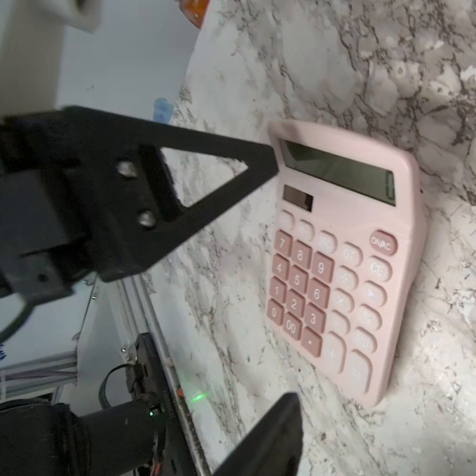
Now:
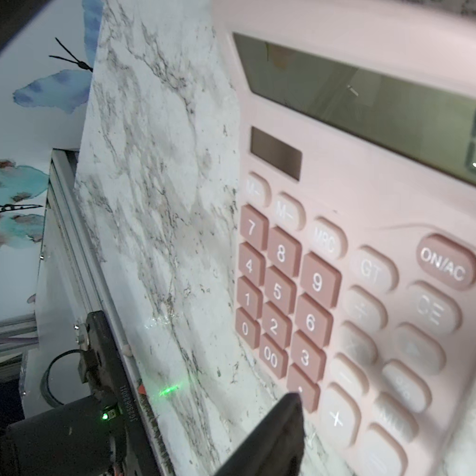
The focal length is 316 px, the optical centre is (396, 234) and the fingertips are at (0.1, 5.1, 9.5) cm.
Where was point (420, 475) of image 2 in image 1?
[379, 374]
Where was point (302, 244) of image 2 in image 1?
[312, 248]
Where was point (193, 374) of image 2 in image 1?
[227, 366]
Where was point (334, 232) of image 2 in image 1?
[330, 237]
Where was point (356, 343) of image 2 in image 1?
[343, 299]
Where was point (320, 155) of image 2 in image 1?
[323, 197]
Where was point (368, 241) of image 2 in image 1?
[347, 239]
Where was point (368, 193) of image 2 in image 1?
[345, 212]
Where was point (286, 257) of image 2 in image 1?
[303, 257]
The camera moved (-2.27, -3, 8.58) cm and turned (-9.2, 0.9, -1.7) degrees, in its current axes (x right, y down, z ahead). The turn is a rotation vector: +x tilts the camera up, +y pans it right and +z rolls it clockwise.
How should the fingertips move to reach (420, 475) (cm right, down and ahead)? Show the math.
Match in image 1: (379, 374)
Lens distortion: small
With the camera's turn undone = (379, 374) rotated by (9.2, -0.9, 1.7) degrees = (372, 316)
Parallax in y = 316 − 475 = -159 px
Pixels from centre = 316 − 234 = 82 px
Depth = (focal length × move down − pixels from centre × move ahead) ÷ parallax = (316 × (-3) − 82 × 8.58) ÷ (-159) = (-948 − 703.56) ÷ (-159) = -1651.56 ÷ (-159) = 10.4 cm
Right of the camera ≈ 0.8 cm
Down from the camera ≈ 7.4 cm
From the fingertips = (right, down, depth) − fingertips = (0.8, 7.4, 10.4) − (0.1, 5.1, 9.5) = (0.7, 2.3, 0.9) cm
Between the fingers? no
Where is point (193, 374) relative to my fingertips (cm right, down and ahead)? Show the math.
Match in image 1: (227, 366)
Lens distortion: small
With the camera's turn undone = (227, 366) rotated by (9.2, -0.9, 1.7) degrees = (226, 306)
Parallax in y = 306 − 374 = -68 px
Pixels from centre = 306 − 234 = 72 px
Depth = (focal length × move down − pixels from centre × move ahead) ÷ parallax = (316 × (-3) − 72 × 8.58) ÷ (-68) = (-948 − 617.76) ÷ (-68) = -1565.76 ÷ (-68) = 23.0 cm
Right of the camera ≈ -14.8 cm
Down from the camera ≈ 9.6 cm
From the fingertips = (right, down, depth) − fingertips = (-14.8, 9.6, 23.0) − (0.1, 5.1, 9.5) = (-14.9, 4.5, 13.5) cm
Between the fingers? no
